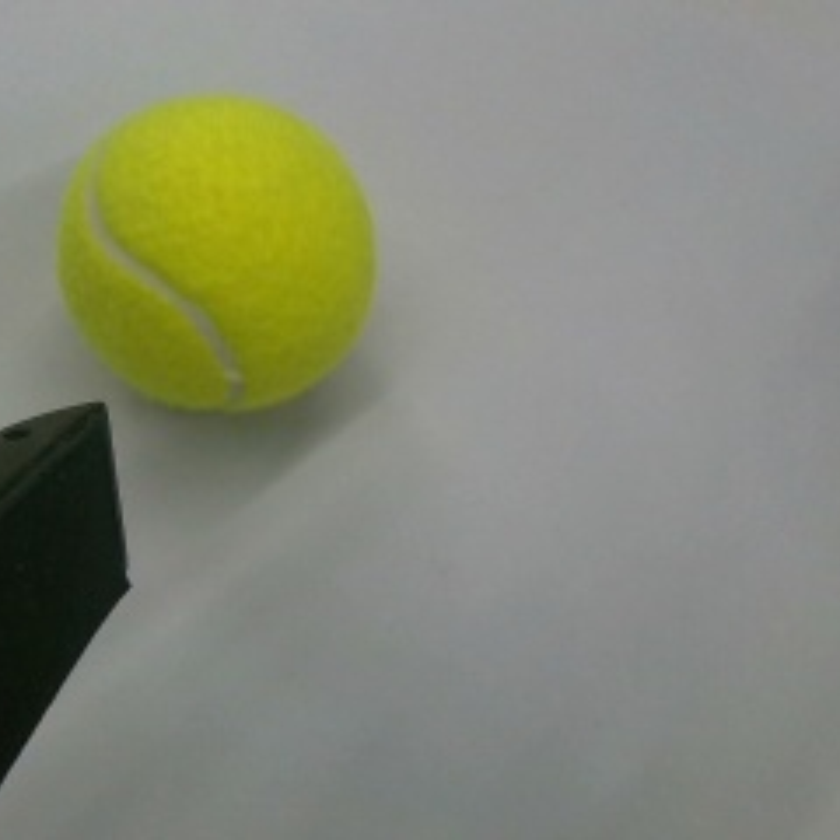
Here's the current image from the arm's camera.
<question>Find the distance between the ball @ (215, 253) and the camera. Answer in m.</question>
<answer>Its depth is about 0.134 metres.</answer>
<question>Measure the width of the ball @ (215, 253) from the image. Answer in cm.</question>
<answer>Around 6.2 centimetres, I'd say.</answer>
